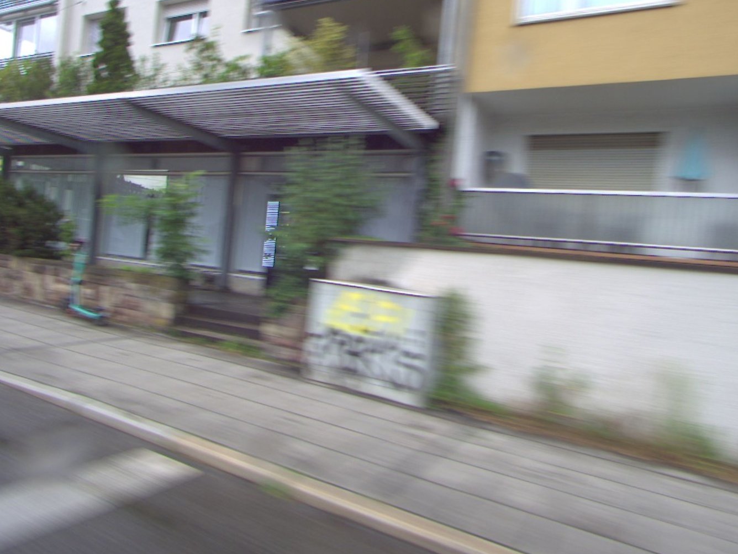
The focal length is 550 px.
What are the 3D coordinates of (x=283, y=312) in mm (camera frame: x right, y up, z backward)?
(-1129, -446, -7175)

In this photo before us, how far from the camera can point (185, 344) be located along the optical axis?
7.69 m

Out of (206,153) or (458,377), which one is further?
(206,153)

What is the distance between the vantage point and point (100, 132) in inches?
484

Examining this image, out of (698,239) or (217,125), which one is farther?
(217,125)

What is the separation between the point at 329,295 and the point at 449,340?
4.74 feet

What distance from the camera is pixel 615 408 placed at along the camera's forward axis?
5253 mm

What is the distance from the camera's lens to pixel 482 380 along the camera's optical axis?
5887mm

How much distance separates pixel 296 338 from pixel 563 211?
4706 mm

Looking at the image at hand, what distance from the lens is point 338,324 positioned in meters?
6.18

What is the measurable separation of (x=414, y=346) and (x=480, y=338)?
0.77 metres

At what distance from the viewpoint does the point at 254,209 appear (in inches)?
464

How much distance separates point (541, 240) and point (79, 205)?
12217mm

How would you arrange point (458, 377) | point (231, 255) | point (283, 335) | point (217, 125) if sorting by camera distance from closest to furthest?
point (458, 377) → point (283, 335) → point (217, 125) → point (231, 255)

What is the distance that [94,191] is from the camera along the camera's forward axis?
13694 millimetres

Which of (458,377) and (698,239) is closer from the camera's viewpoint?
(458,377)

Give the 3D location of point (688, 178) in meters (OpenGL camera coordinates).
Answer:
(5.11, 1.52, -8.67)

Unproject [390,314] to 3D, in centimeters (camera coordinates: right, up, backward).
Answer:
(24, -39, -586)

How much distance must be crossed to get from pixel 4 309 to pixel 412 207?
692cm

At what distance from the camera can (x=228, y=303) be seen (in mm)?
9390

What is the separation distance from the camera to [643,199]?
8135mm

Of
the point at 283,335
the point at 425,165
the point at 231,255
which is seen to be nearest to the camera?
the point at 283,335

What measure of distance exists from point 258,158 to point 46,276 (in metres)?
4.52
